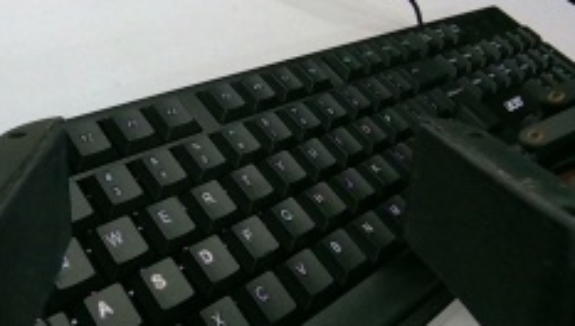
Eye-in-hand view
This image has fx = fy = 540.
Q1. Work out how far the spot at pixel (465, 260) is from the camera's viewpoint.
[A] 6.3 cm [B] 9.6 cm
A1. [B] 9.6 cm

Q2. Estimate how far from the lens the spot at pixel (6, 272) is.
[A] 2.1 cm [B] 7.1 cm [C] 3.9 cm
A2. [B] 7.1 cm

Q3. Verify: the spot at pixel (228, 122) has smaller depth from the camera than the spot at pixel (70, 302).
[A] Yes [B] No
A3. [B] No

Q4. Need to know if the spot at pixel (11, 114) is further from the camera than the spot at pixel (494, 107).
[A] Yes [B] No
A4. [B] No

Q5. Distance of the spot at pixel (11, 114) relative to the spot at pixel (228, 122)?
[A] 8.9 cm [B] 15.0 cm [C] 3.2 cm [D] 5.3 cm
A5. [A] 8.9 cm

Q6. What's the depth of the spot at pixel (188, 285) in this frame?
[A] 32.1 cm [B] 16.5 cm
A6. [B] 16.5 cm

